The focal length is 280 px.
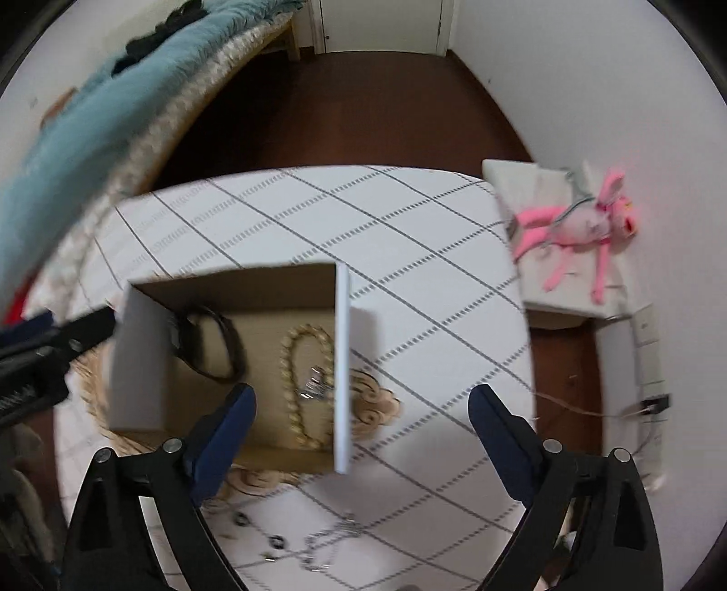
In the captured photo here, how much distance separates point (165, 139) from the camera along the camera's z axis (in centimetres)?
41.2

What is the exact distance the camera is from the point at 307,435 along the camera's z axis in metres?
0.189

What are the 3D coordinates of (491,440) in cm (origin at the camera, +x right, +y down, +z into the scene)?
(4.6, 4.6, 8.4)

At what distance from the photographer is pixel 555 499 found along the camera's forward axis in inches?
1.72

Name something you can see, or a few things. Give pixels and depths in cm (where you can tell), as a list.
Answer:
- pink plush toy (577, 227): 47.7 cm
- beige bead necklace (302, 378)
- black watch (207, 343): 21.5 cm
- silver chain (332, 543)

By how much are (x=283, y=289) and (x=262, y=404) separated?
91 millimetres

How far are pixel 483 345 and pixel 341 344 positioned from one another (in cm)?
12.9

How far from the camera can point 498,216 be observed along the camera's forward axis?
25.8 centimetres

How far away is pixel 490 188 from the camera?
0.273 meters

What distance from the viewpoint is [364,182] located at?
27.3 centimetres

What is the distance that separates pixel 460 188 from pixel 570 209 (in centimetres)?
44.2

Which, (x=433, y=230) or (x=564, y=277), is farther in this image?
(x=564, y=277)

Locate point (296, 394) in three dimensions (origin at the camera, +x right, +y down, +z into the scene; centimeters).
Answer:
(-4.9, 6.4, 20.1)

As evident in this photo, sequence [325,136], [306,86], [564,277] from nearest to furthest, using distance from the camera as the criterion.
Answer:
[564,277], [325,136], [306,86]

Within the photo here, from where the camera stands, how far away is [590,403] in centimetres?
54.4

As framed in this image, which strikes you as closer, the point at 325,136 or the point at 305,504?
the point at 305,504

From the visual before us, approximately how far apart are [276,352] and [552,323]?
627 mm

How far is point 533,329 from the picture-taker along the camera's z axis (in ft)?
2.145
